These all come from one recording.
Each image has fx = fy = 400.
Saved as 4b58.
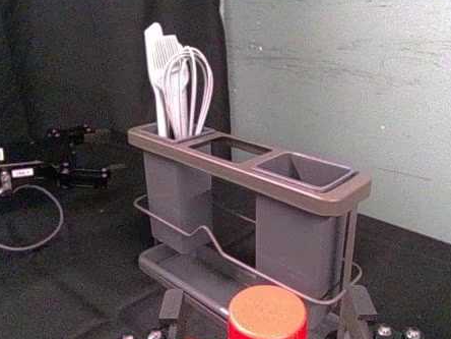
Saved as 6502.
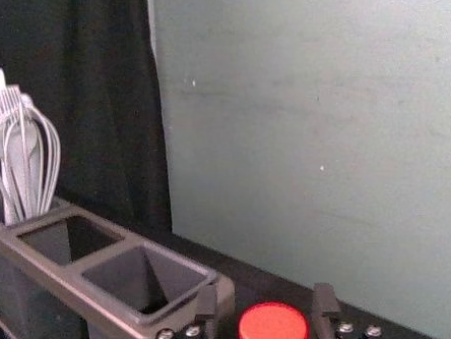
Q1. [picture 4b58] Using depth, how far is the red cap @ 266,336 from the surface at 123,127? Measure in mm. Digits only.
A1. 909

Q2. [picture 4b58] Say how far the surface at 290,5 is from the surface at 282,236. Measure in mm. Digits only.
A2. 701

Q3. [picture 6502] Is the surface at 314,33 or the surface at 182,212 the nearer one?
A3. surface at 314,33

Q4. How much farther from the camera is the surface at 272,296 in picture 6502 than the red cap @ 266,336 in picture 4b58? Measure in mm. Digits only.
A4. 330

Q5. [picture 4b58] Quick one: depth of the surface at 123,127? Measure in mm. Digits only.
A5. 990

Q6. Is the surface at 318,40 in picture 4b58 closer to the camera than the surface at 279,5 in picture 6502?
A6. no

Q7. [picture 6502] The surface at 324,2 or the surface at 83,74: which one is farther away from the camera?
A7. surface at 83,74

